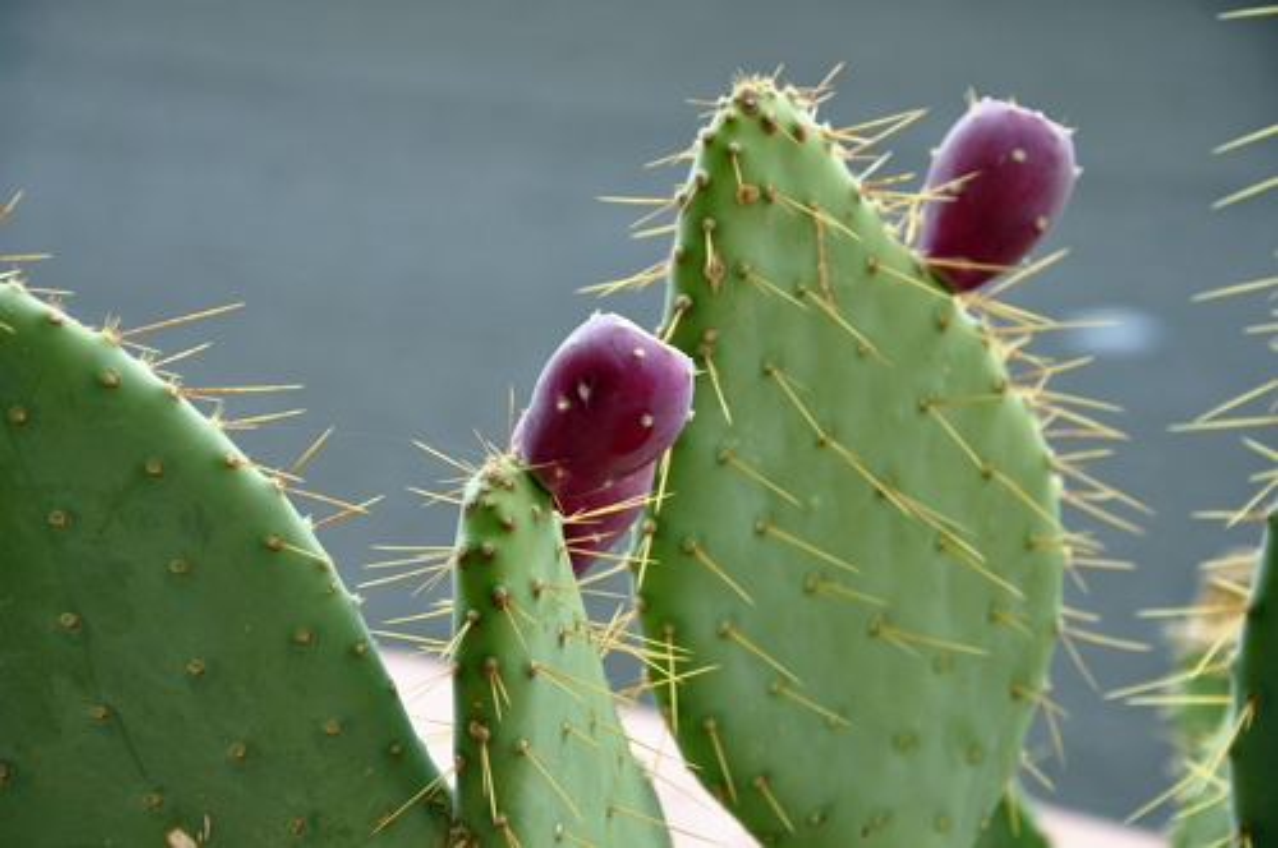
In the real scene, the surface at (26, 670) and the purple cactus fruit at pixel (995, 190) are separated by 334 mm, point to point.
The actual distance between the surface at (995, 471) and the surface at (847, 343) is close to 80 mm.
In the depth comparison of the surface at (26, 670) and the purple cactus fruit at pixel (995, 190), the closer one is the surface at (26, 670).
